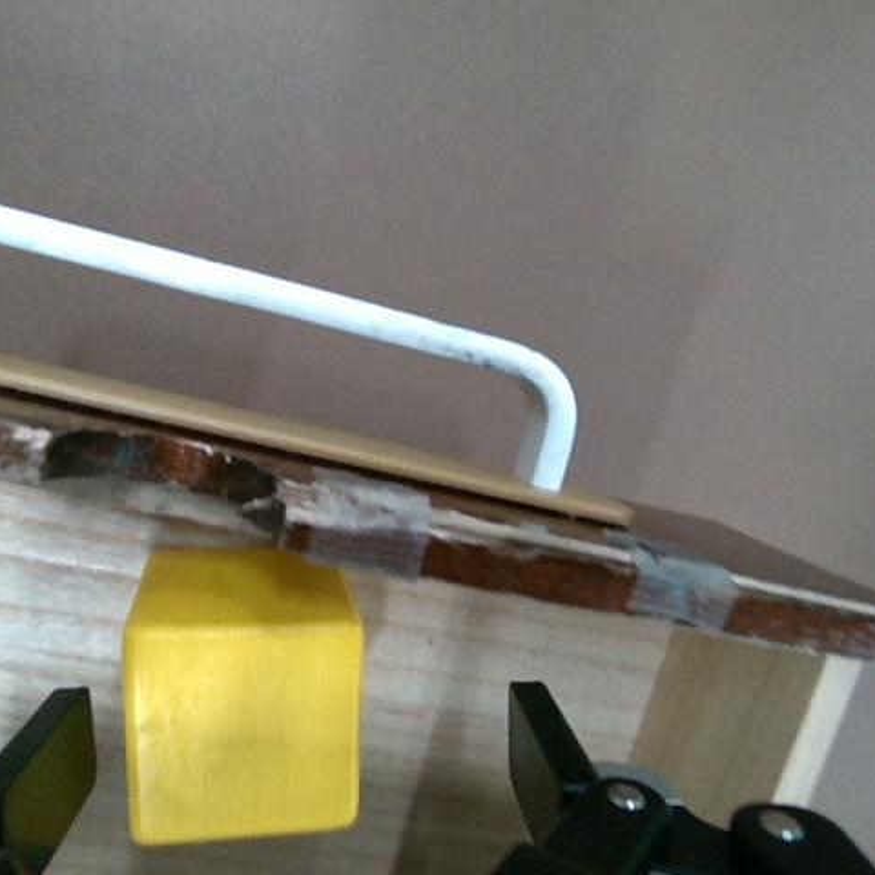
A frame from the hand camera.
(1) Compute the lateral displacement of the yellow block @ (241, 693) from the center of the fingertips.
Solution: Left by 1.1 cm.
(2) Seen from my wrist camera, is the yellow block @ (241, 693) above or below my line, and how far?
Solution: Up by 1.2 cm.
